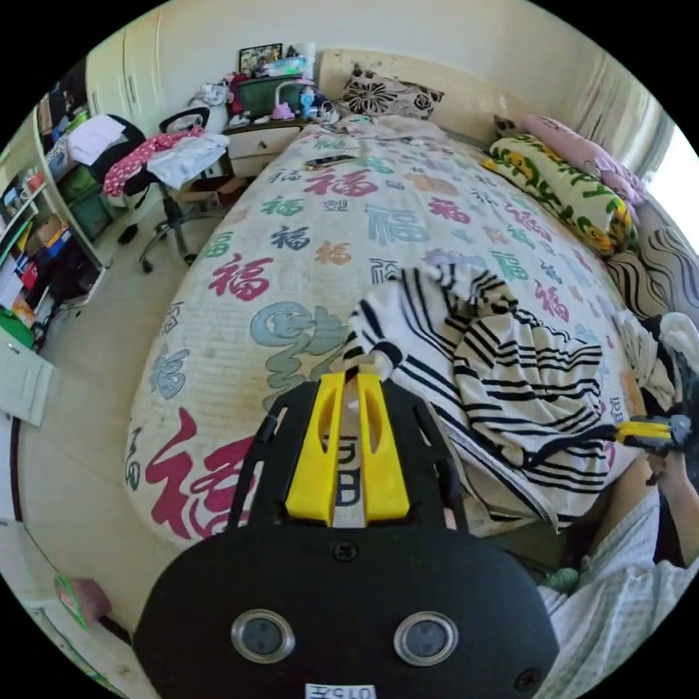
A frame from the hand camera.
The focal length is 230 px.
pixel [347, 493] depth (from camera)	0.265 meters
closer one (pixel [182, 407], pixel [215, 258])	pixel [182, 407]
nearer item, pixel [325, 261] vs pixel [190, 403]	pixel [190, 403]
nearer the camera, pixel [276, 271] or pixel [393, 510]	pixel [393, 510]
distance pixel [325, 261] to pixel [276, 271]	0.101 meters
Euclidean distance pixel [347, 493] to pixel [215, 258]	0.539 meters
